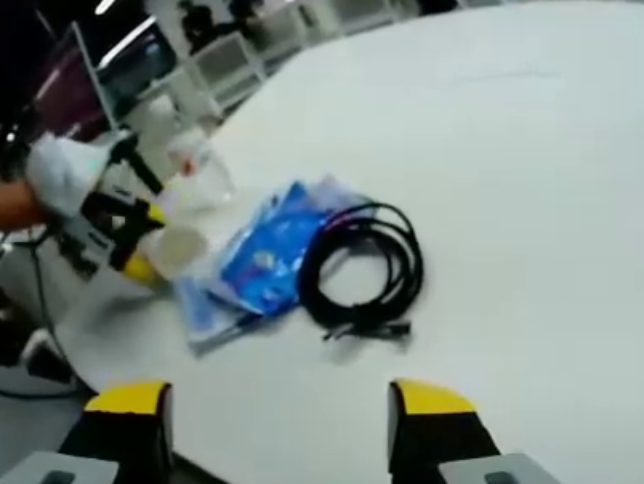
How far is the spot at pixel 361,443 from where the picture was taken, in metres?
0.183 m.

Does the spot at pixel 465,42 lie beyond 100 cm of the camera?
No.

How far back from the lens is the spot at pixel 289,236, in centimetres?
32.0 cm.

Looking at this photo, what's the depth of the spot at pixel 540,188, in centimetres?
26.5 cm.

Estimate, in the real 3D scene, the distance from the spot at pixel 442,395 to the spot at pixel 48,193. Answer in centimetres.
33.4 cm.

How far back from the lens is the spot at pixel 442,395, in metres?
0.089 m.

